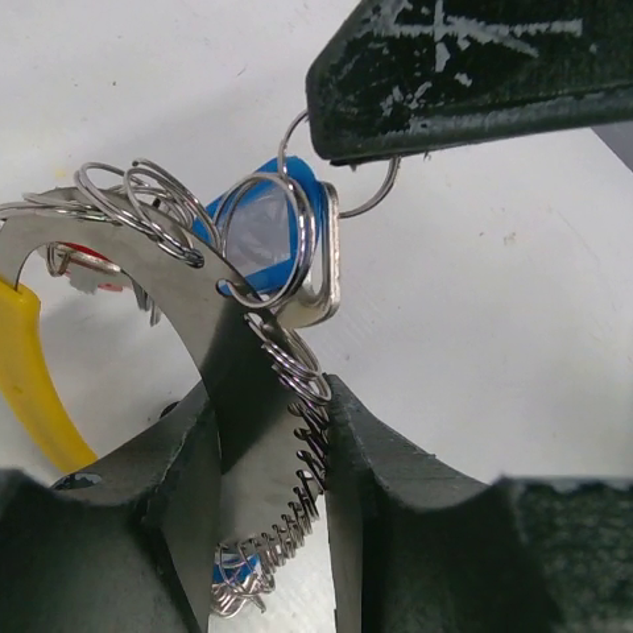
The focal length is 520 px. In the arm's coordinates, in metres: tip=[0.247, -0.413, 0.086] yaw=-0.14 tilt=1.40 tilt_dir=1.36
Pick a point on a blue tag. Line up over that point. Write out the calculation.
Blue tag: at (264, 223)
Where the gripper would land: (277, 384)
Offset right in the picture ≈ -0.026 m
Offset up in the picture ≈ 0.007 m
Picture right, in the arm's axes = (cos(yaw), sin(yaw)) = (cos(-0.14), sin(-0.14)) = (0.990, -0.140)
Picture up, in the arm's axes = (-sin(yaw), cos(yaw)) = (0.140, 0.990)
Move = offset right · picture right + offset up · picture up = -0.026 · (0.990, -0.140) + 0.007 · (0.140, 0.990) = (-0.025, 0.011) m
Goal = tip + move = (0.247, -0.413) + (-0.025, 0.011) = (0.222, -0.402) m
Length of the move = √((-0.025)² + 0.011²) = 0.027 m
Lined up before the move (within 0.02 m)? 0.027 ≥ 0.02, so no
